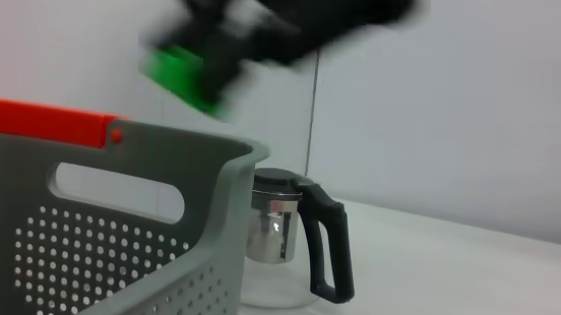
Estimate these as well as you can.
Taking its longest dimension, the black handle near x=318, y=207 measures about 11 cm.
